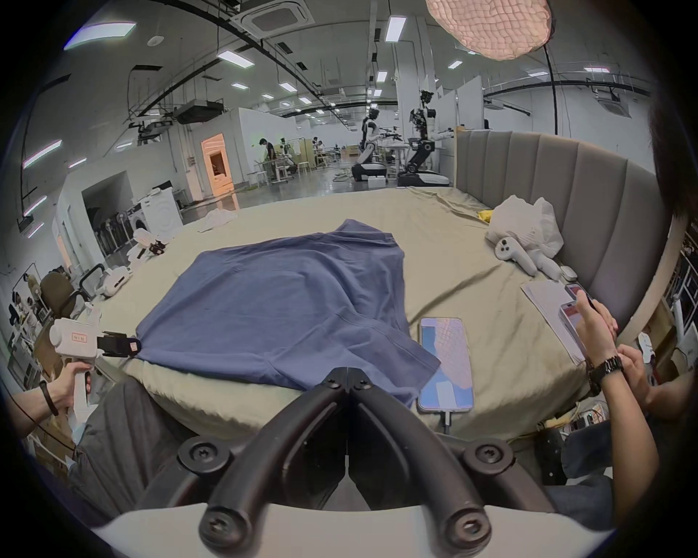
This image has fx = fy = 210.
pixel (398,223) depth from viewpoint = 65.1cm
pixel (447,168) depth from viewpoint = 330.1cm
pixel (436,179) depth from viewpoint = 236.0cm
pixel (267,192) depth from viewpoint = 451.8cm
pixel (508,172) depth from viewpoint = 54.8cm
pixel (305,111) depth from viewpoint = 553.2cm
